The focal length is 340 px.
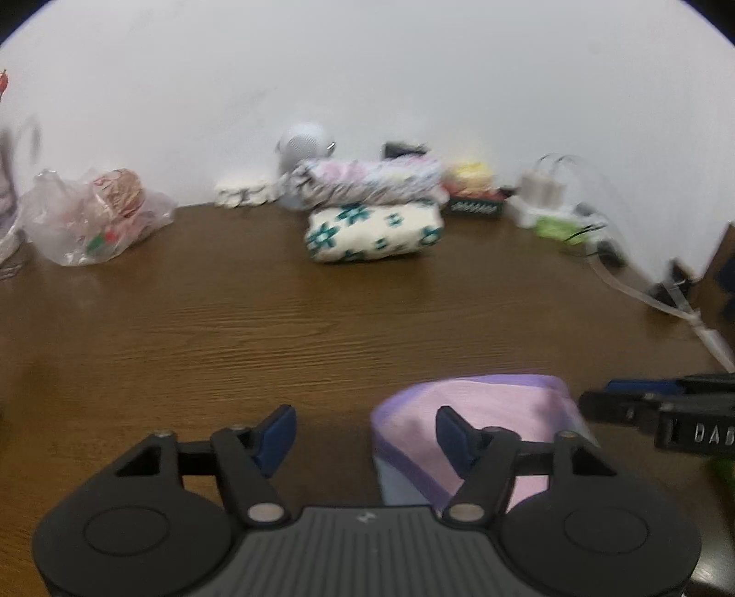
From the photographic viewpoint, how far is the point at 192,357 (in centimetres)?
24.8

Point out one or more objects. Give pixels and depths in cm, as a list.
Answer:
- red box (476,205): 49.8 cm
- brown wooden table (230,322): 28.4 cm

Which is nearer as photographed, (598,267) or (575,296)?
(575,296)

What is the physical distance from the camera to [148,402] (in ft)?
0.691

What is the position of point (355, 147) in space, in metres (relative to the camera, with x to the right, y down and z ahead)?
(-0.020, -0.303, 0.506)

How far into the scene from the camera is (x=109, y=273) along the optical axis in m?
0.336

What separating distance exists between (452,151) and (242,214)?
1.222 ft

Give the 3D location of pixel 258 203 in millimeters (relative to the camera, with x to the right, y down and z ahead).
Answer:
(-171, -201, 495)

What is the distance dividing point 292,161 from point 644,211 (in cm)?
88.7

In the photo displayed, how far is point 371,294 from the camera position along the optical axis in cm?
32.7

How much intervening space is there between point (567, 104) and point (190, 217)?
28.39 inches

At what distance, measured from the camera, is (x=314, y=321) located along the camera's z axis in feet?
0.958

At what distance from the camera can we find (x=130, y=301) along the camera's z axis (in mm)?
297

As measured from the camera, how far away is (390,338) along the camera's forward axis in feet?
0.925

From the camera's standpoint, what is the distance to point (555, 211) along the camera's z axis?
0.513 m

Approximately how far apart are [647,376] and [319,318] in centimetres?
34.0

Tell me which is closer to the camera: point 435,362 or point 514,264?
point 435,362

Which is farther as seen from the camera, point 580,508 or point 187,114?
point 187,114
